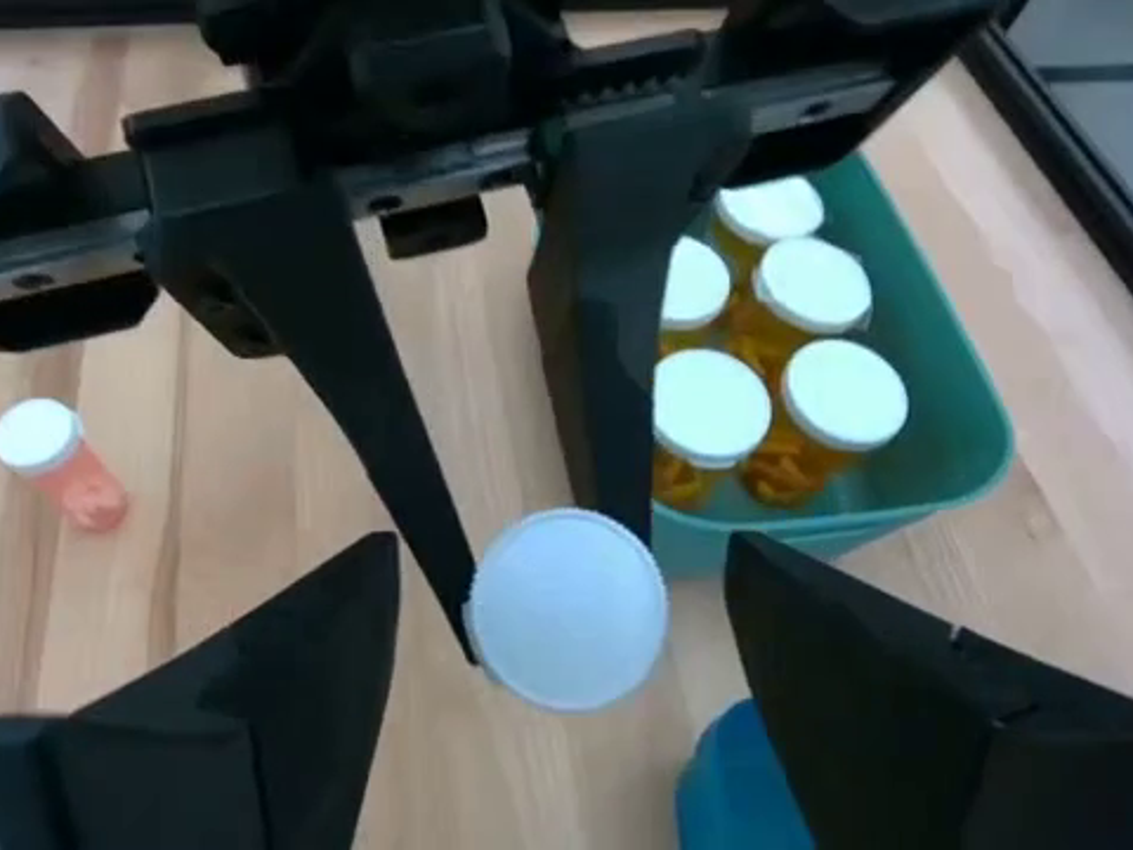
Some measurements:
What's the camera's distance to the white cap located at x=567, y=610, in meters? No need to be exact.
0.10 meters.
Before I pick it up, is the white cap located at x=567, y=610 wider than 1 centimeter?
Yes.
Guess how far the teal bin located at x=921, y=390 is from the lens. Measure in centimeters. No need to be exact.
29 centimeters.
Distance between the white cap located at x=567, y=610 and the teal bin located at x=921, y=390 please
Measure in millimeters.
251 millimeters.
